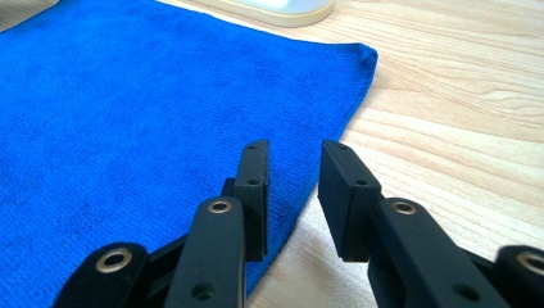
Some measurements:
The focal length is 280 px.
1. Measure the straight-line distance from the surface at (95, 78) to the surface at (535, 82). In centimetres, please.
28.2 cm.
2. Work out how far the surface at (350, 31) is from the camera's viewpoint. In centimetres, please.
21.1 cm.
3. What's the depth to the surface at (316, 118), in centimetres?
16.0 cm.
